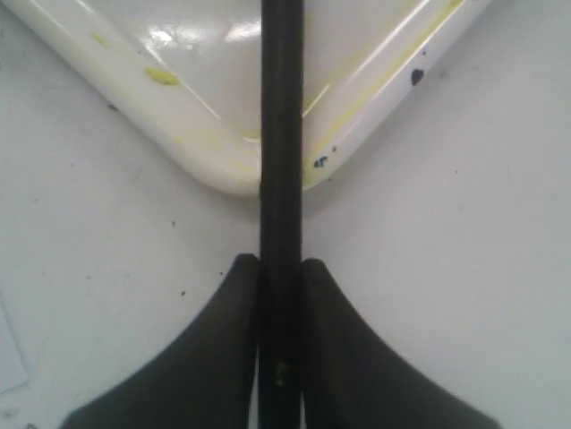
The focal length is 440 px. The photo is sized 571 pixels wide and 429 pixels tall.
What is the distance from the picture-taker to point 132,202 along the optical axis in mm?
130

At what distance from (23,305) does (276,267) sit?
0.074m

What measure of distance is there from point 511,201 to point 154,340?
0.113 metres

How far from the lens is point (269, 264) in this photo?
0.104m

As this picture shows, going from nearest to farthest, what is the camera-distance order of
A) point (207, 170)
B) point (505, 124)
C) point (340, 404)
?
point (340, 404) → point (207, 170) → point (505, 124)

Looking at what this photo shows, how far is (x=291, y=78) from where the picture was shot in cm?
10.4

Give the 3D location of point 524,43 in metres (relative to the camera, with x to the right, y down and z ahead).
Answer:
(0.080, -0.057, 0.147)

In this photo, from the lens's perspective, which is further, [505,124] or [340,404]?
[505,124]

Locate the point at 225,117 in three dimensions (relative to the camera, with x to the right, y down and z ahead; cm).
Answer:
(-1.8, -3.0, 13.5)

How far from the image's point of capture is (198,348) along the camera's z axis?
75 mm

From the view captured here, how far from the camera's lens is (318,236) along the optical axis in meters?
0.131

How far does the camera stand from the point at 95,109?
0.443 ft

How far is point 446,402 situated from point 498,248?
0.269 ft

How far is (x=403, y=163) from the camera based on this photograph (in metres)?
0.137

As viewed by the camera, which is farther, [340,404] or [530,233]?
[530,233]

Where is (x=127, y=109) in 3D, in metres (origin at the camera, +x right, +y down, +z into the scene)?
(-0.045, -0.030, 0.125)

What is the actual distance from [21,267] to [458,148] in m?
0.134

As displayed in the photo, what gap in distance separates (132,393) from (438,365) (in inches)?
3.67

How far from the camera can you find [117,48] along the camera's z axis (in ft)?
0.421

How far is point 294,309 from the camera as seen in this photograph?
0.105m

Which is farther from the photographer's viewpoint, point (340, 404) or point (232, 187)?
point (232, 187)

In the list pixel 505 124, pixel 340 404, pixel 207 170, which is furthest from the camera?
pixel 505 124

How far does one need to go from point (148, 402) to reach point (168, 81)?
0.097m
